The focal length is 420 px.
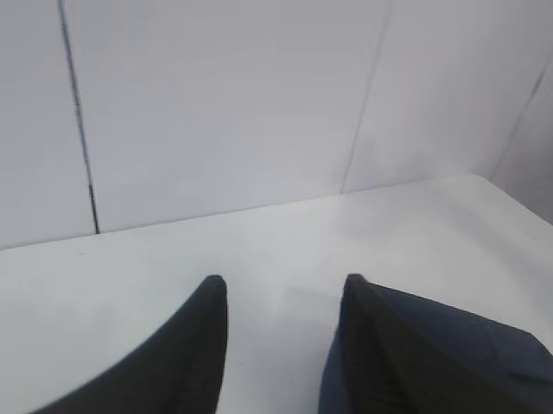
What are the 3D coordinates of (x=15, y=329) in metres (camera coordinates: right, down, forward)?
(-0.245, 0.128, 0.403)

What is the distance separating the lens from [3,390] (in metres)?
0.358

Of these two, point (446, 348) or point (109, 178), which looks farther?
point (109, 178)

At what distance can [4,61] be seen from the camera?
363 mm

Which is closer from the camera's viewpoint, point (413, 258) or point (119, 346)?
point (119, 346)

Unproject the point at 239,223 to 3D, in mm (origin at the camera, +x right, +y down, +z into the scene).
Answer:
(-51, 43, 587)

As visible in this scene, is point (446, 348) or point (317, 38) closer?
point (446, 348)

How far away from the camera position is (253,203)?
0.618 meters

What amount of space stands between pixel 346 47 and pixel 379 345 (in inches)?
19.33

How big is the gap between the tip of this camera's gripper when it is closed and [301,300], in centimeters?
38.6

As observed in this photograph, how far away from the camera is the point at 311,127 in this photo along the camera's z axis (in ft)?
1.894

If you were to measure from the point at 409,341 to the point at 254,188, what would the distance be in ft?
1.713

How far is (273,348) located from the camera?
0.440 m

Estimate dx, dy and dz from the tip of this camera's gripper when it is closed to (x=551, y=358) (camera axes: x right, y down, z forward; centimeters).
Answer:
(21.7, 9.7, 22.1)

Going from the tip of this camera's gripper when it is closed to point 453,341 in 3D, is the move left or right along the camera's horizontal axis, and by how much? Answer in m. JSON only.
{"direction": "right", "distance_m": 0.135}

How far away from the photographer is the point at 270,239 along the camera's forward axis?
571 mm

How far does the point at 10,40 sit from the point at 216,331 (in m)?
0.366

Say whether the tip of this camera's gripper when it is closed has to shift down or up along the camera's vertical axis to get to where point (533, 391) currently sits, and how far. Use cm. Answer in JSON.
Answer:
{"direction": "down", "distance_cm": 11.3}

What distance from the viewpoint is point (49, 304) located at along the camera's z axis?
43.1 cm

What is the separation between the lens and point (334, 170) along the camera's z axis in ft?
2.128

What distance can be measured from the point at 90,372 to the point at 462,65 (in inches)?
23.87

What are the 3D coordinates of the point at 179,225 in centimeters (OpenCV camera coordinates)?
(-12.8, 4.3, 56.0)

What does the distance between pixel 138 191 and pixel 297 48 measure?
10.08 inches

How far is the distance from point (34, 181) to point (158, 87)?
0.159 metres

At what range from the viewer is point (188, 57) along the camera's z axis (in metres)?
0.447
